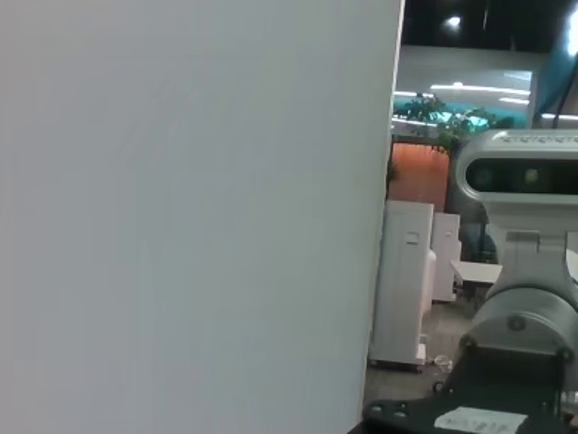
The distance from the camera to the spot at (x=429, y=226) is 425.9 cm.
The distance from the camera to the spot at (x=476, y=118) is 496.2 cm.
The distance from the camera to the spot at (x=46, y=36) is 83.8 cm.
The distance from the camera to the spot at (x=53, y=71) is 83.9 cm.
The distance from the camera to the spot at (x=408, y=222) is 429.3 cm.
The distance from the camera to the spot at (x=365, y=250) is 78.3 cm.
